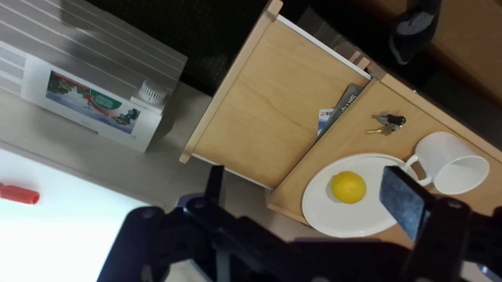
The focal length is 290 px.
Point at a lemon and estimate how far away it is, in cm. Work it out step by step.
Position in the image: (348, 187)
Endpoints: (338, 200), (357, 173)
Size in pixels = √((357 - 338)² + (200 - 173)²) = 33 px
Physical size ≈ 7.2 cm
Depth = focal length × physical size / size in pixels = 290 × 7.2 / 33 = 63.3 cm
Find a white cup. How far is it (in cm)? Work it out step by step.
Position in the image: (443, 160)
Endpoints: (434, 185), (464, 142)
Size in pixels = √((464 - 434)² + (185 - 142)²) = 52 px
Physical size ≈ 10.2 cm
Depth = focal length × physical size / size in pixels = 290 × 10.2 / 52 = 56.9 cm
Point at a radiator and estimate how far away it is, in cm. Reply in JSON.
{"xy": [98, 98], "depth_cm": 68.1}
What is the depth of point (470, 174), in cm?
57.7
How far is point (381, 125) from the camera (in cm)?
58.3
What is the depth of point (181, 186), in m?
0.750
